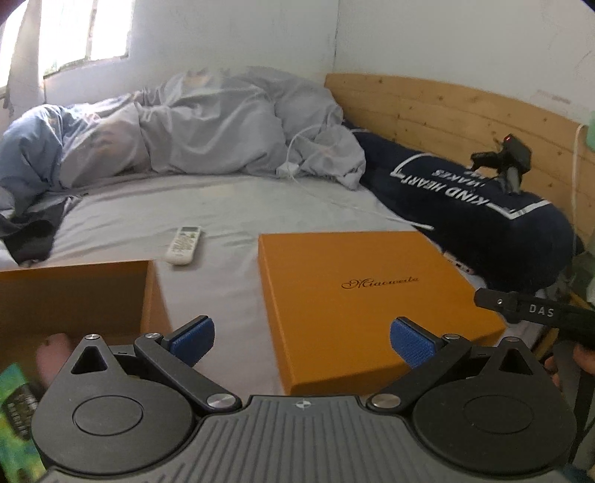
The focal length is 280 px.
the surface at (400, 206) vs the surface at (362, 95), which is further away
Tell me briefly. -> The surface at (362, 95) is further.
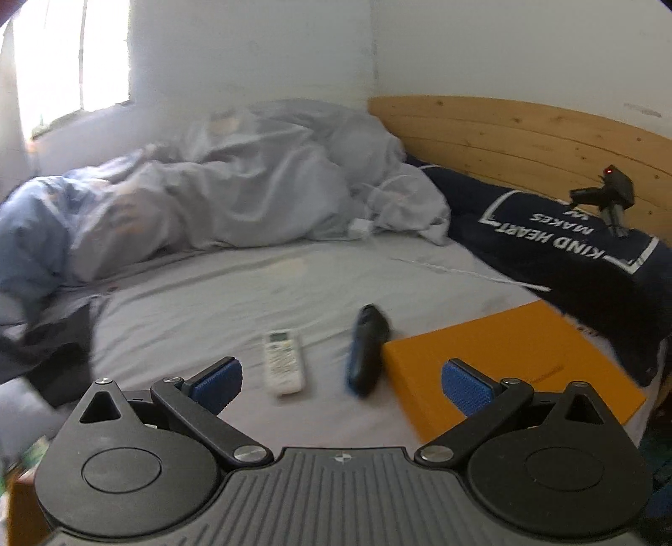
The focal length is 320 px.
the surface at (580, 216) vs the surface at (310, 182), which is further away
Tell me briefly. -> The surface at (310, 182) is further.
